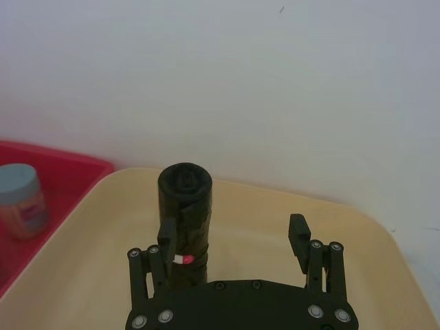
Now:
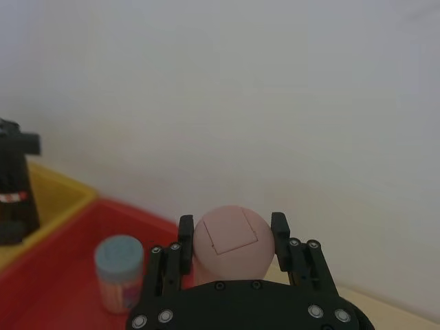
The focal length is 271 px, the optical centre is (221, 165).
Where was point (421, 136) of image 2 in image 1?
[251, 21]
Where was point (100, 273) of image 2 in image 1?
out of view
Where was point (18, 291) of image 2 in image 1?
out of view
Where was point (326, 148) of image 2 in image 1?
[181, 45]
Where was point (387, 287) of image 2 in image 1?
[264, 174]
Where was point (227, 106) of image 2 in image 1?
[87, 16]
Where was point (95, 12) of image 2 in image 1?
out of view
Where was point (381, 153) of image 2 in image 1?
[225, 43]
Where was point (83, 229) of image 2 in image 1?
out of view
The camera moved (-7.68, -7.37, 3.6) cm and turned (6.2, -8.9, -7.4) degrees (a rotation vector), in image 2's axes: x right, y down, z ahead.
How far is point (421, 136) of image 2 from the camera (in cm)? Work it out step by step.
Match in image 1: (251, 21)
Lens distortion: small
Corrected for the turn = (251, 21) rotated by (-6.2, 8.9, 7.4) degrees = (308, 60)
Disparity in x = 308 - 421 = -113 px
Pixels from centre = 308 - 221 = 87 px
Depth = (focal length * move right - pixels from centre * move ahead) / disparity = (271 * (-7.68) - 87 * 3.6) / (-113) = (-2081.28 - 313.2) / (-113) = -2394.48 / (-113) = 21.2 cm
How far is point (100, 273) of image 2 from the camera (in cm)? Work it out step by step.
Match in image 1: out of view, so can't triangulate
Estimated depth ~ 26.9 cm
